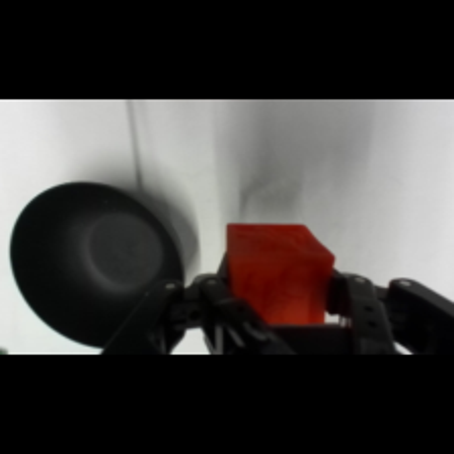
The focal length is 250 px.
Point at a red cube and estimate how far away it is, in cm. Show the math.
Position in the image: (276, 272)
Edges: (228, 273), (331, 273)
Size in the image = 331 - 228 = 103 px
Actual size ~ 5.3 cm
Depth = focal length * actual size / size in the image = 250 * 5.3 / 103 = 12.9 cm
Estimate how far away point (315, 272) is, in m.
0.124
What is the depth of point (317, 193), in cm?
25.7
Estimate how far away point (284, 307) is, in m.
0.128
